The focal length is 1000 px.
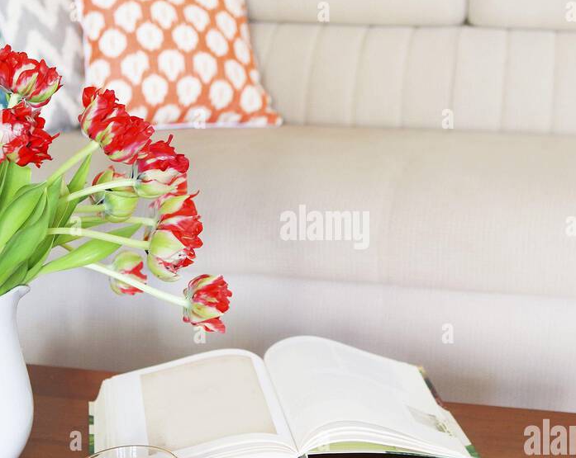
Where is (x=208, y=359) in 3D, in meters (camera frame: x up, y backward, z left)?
(-0.14, -1.04, 0.08)

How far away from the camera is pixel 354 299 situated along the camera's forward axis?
1.59 m

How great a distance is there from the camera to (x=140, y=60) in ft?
6.14

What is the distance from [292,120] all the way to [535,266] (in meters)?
0.78

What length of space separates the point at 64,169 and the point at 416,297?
34.4 inches

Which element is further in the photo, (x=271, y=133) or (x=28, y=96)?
(x=271, y=133)

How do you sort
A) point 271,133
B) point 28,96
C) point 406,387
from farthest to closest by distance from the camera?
1. point 271,133
2. point 406,387
3. point 28,96

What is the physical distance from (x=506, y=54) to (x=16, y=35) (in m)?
0.94

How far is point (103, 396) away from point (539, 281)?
74 cm

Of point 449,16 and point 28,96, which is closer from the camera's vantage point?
point 28,96

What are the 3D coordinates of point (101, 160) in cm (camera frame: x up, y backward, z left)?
(11, -167, 31)

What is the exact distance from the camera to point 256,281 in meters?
1.62

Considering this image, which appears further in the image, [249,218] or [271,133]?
[271,133]

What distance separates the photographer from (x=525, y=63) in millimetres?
1960

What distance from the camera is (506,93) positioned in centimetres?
197

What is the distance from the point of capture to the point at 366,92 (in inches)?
79.9

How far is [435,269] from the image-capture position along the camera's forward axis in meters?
1.49

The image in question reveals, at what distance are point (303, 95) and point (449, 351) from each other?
2.39ft

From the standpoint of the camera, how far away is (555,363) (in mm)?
1514

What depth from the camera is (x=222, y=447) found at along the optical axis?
2.76ft

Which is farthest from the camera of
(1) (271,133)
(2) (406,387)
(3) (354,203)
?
(1) (271,133)

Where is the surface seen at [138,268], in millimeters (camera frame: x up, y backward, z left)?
(-33, -846, 125)

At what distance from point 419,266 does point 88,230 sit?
30.0 inches
